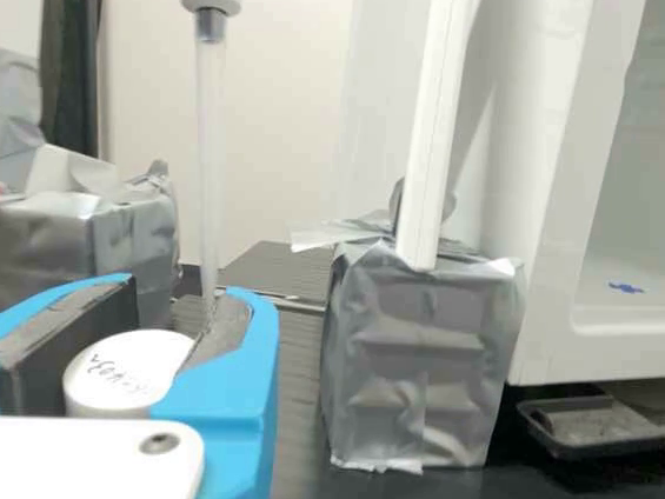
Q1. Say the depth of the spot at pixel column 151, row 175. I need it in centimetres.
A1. About 42.9 centimetres.

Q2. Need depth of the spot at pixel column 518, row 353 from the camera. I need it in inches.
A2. About 11.5 inches.

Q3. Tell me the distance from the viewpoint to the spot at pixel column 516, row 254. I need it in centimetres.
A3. About 29.1 centimetres.

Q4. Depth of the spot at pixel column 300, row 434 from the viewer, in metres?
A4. About 0.301 metres.

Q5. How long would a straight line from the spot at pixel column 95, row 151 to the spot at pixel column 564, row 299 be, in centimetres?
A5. About 117.3 centimetres.

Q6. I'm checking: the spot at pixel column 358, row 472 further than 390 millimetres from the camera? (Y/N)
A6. N.

